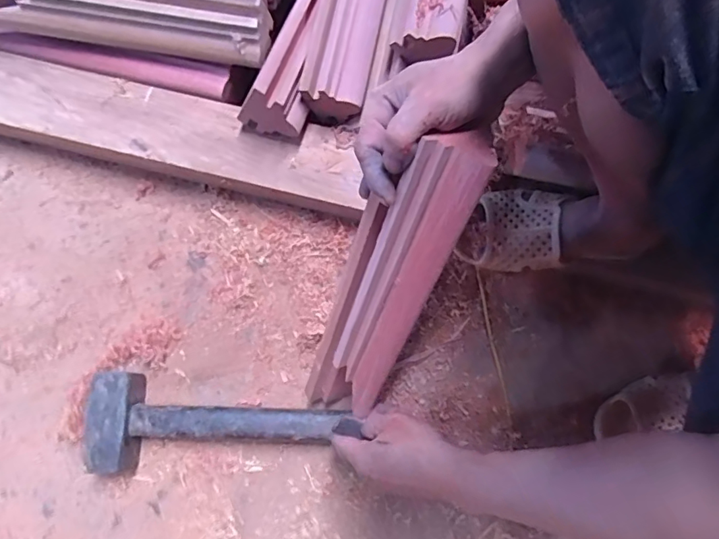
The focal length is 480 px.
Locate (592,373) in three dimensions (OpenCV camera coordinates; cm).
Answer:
(30.7, 13.8, 61.3)

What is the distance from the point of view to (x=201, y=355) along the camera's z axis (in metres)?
0.655

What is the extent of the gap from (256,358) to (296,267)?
131 millimetres

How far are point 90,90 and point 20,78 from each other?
0.291 ft

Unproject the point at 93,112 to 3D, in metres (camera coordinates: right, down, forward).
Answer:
(-0.346, -0.206, 0.660)

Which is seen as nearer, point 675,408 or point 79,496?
point 675,408

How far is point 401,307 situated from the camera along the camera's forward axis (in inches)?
17.21

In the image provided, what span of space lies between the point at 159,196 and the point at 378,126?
0.444 m

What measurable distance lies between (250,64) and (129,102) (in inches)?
6.61

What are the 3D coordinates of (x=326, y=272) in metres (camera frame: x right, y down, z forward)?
(-0.043, 0.004, 0.660)

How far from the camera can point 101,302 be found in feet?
2.200

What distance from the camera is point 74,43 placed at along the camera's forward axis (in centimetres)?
64.9

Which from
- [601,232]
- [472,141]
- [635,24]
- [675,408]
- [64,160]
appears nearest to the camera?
[635,24]

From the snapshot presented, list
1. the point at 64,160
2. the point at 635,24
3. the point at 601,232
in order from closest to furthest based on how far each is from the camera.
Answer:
the point at 635,24, the point at 601,232, the point at 64,160

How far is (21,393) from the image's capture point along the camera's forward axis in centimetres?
66.7

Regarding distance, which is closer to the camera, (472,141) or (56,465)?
(472,141)

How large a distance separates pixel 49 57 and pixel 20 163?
0.156 meters

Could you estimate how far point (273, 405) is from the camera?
630 mm

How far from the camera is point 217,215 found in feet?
2.231

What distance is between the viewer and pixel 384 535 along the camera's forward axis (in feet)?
1.953

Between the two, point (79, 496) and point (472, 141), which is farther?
point (79, 496)

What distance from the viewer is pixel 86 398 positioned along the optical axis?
63.0cm

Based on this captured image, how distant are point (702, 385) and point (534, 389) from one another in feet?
0.773
